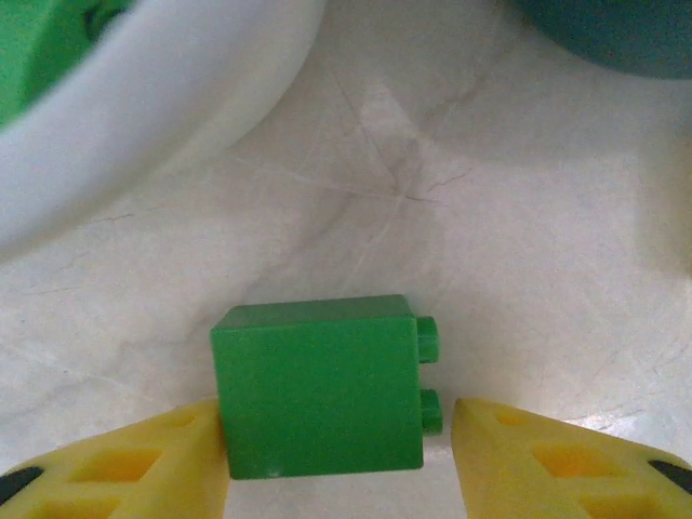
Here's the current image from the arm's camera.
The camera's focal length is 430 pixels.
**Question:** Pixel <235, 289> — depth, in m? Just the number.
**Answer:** 0.092

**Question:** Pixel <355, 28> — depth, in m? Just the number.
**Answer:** 0.082

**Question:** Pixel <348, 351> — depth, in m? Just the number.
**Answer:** 0.077

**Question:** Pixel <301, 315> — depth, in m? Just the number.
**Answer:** 0.083

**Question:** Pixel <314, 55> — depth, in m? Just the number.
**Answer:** 0.083

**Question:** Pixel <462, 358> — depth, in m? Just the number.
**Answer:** 0.094

